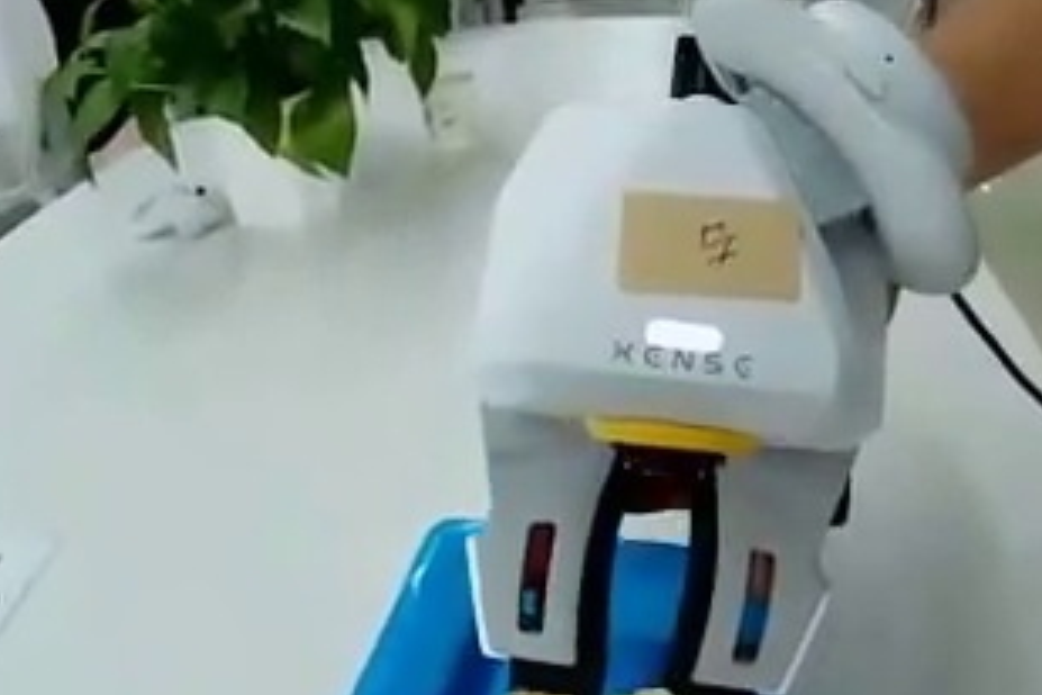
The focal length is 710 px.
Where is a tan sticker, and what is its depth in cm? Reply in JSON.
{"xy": [686, 241], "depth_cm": 9.6}
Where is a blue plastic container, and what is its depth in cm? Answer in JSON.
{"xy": [423, 676], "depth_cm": 23.1}
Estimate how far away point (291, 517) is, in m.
0.327
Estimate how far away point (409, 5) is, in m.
0.509
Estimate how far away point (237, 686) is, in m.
0.249
